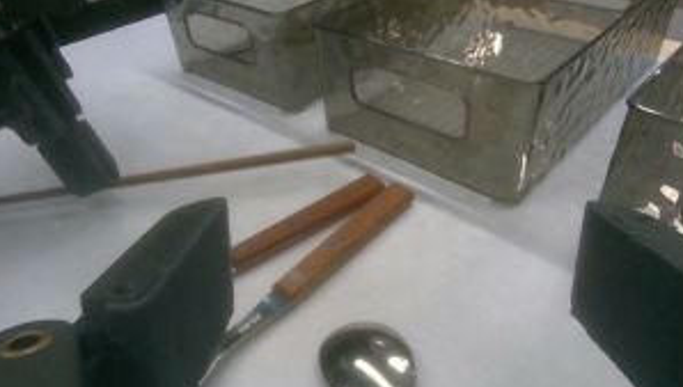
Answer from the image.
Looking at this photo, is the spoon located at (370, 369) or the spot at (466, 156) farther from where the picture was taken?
spot at (466, 156)
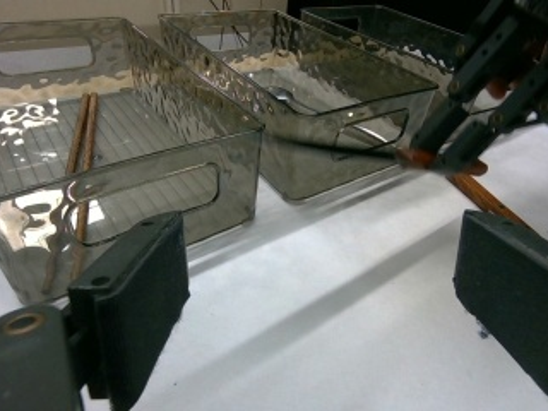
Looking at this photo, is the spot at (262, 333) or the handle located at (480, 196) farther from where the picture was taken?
handle located at (480, 196)
